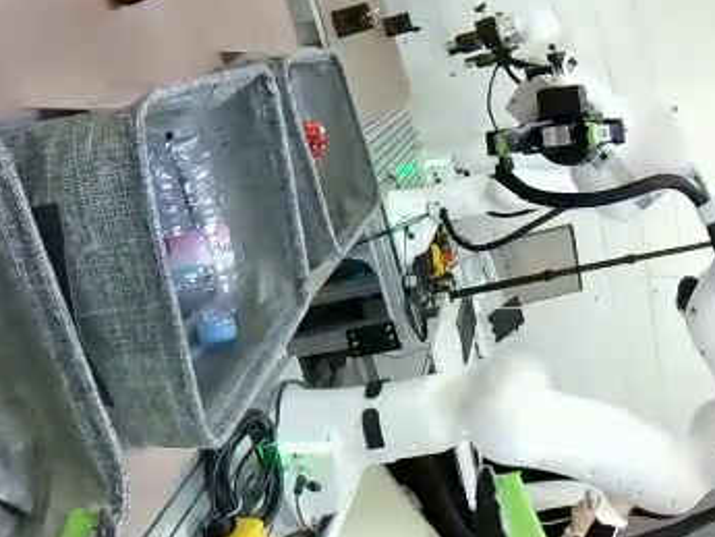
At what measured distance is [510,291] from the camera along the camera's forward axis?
283.8 centimetres

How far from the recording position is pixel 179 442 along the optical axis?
0.44m

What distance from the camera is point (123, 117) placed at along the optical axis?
38.0 centimetres

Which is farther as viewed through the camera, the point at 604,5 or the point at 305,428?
the point at 604,5

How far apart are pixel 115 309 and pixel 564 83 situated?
61.0 cm

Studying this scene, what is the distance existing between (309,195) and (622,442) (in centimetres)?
50.8

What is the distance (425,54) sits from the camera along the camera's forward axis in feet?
10.73

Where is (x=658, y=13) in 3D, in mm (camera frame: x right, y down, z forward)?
(1307, -1097, 2950)

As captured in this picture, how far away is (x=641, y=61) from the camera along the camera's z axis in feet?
9.97

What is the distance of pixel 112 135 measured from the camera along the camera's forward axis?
14.95 inches

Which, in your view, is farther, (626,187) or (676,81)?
(676,81)

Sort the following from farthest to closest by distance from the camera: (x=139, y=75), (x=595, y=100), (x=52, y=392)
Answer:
(x=595, y=100) → (x=139, y=75) → (x=52, y=392)

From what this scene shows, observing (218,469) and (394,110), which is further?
(394,110)

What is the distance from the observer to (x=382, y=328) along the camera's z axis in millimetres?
2140

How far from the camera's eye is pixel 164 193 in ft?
1.99

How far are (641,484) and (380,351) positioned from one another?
1.27 metres

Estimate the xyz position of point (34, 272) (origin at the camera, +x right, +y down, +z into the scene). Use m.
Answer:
(-0.159, 0.001, 0.347)

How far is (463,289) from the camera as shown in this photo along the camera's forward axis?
254.3cm

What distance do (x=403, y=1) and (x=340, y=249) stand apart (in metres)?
2.67

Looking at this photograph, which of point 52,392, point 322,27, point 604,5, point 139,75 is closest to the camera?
point 52,392

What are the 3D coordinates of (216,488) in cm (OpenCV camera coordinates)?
(-16.5, 26.1, 85.8)

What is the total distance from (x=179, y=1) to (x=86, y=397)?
0.51 m

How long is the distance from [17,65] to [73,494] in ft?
0.95
